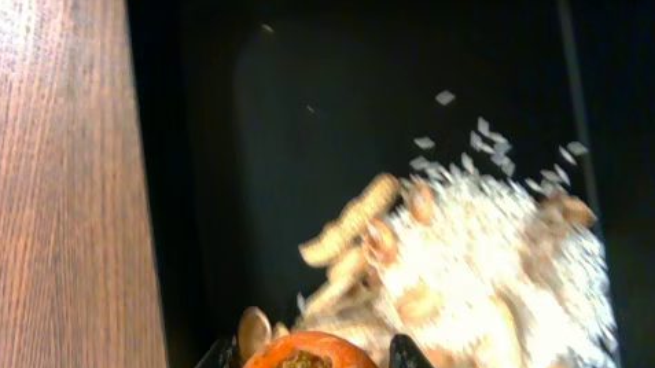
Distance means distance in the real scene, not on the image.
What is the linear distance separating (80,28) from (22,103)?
0.041 m

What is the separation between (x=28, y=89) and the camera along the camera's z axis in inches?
7.46

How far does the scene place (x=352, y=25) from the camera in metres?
0.220

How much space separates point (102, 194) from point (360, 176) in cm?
11.5

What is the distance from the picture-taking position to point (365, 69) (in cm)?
21.8

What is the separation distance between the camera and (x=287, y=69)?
213 millimetres

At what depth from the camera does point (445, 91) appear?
0.728 feet

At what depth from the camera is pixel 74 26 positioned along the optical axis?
195 millimetres

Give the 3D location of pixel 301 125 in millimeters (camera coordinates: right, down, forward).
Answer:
(-12, -27, 211)

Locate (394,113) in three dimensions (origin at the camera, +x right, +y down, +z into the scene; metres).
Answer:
(0.032, -0.034, 0.217)

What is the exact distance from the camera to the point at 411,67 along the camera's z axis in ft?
0.725

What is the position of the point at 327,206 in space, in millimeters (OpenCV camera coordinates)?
(0, 11, 208)

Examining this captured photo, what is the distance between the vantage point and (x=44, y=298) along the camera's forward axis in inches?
7.15

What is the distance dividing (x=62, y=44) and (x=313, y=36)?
0.366ft

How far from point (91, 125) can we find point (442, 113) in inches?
6.36

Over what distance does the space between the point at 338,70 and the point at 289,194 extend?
2.52 inches

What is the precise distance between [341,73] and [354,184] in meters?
0.054

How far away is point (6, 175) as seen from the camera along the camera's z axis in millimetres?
184
